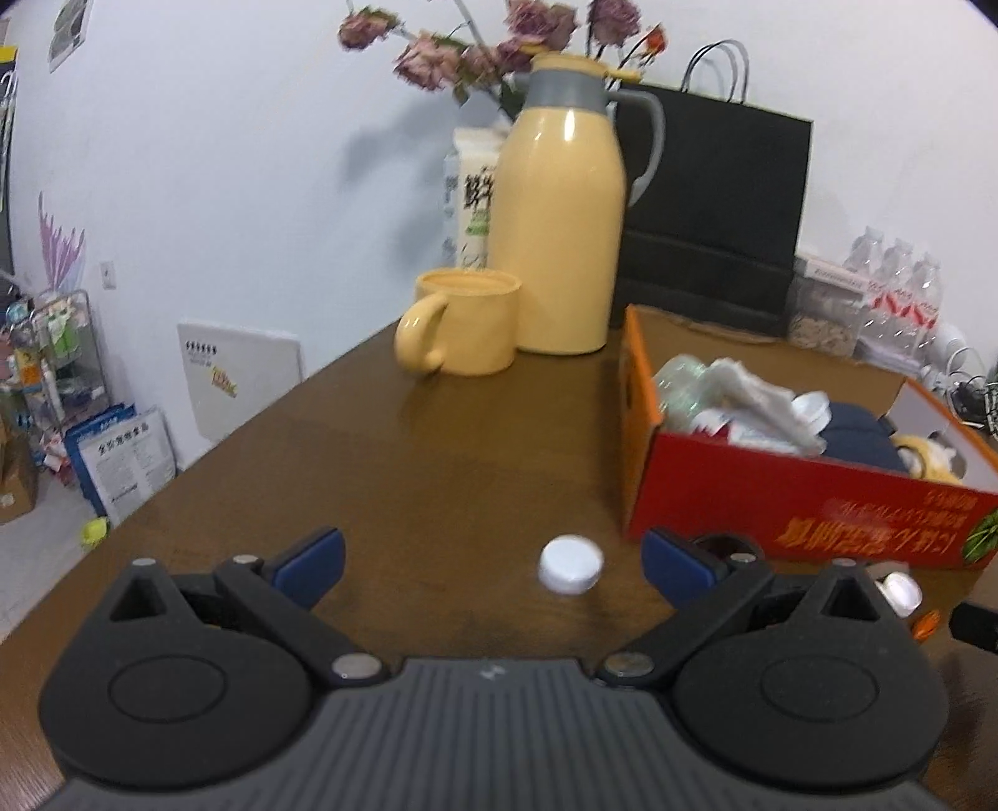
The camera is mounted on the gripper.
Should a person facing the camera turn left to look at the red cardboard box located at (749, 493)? yes
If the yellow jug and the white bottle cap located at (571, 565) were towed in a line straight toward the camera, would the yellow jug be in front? no
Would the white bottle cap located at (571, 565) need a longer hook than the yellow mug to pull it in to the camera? no
